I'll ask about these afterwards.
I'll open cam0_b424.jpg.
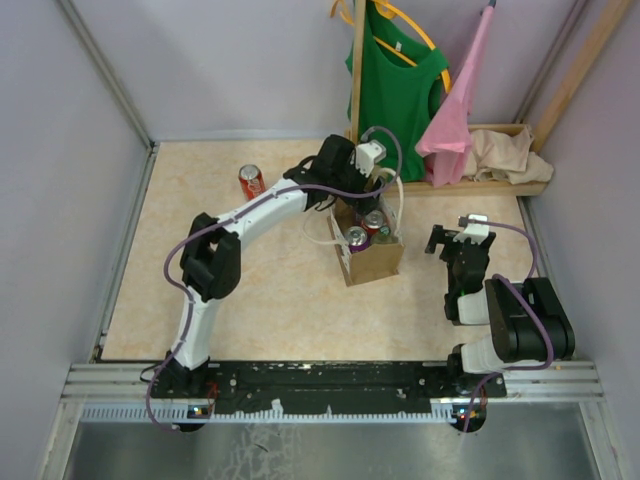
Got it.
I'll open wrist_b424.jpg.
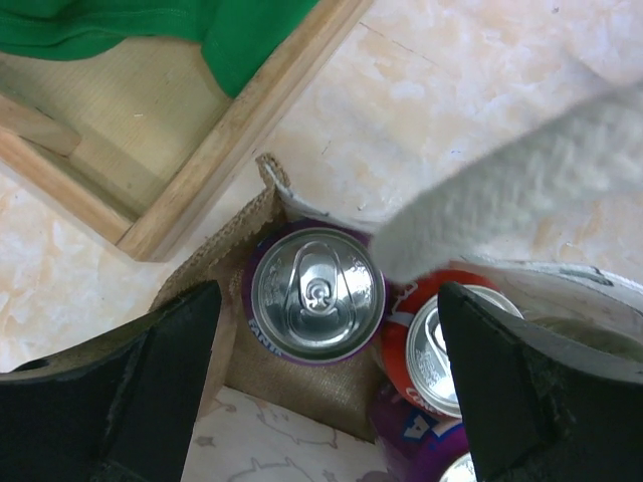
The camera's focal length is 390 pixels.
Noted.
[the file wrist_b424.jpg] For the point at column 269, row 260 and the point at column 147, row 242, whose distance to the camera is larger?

the point at column 147, row 242

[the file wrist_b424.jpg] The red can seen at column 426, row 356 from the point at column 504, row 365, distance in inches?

2.8 in

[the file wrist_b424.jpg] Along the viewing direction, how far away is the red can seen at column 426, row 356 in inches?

6.3 in

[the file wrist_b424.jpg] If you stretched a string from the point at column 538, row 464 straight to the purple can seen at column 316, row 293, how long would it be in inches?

3.7 in

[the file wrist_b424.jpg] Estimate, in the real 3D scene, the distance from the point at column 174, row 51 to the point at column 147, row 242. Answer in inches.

5.6 in

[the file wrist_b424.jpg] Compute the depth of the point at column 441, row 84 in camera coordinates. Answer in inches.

11.4 in

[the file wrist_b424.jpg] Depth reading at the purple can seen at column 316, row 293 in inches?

6.2 in

